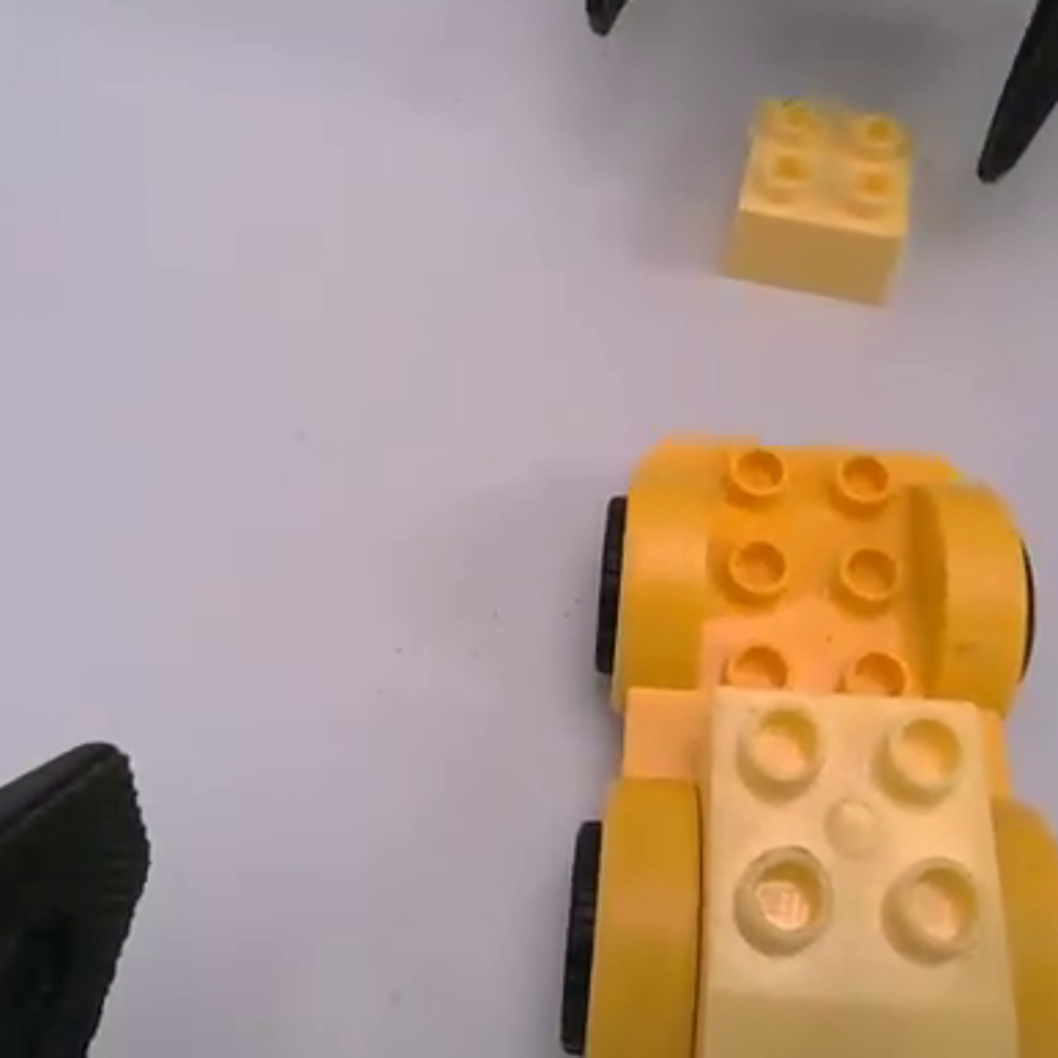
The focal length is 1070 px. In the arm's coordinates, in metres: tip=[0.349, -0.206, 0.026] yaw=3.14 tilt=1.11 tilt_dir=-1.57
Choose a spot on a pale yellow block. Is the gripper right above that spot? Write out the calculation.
Pale yellow block: at (854, 991)
Going straight down, the gripper lands at: (659, 891)
Error right in the image ≈ 0.020 m
Error up in the image ≈ -0.011 m
Image right, in the arm's axes = (cos(yaw), sin(yaw)) = (cos(3.14), sin(3.14)) = (-1.000, 0.002)
Image up, in the arm's axes = (-sin(yaw), cos(yaw)) = (-0.002, -1.000)
Move = error right * image right + error up * image up = 0.020 * (-1.000, 0.002) + (-0.011) * (-0.002, -1.000) = (-0.020, 0.011) m
Goal = tip + move = (0.349, -0.206) + (-0.020, 0.011) = (0.329, -0.195) m
Length of the move = sqrt((-0.020)^2 + 0.011^2) = 0.023 m
Lined up (within 0.02 m)? 0.023 >= 0.02, so no
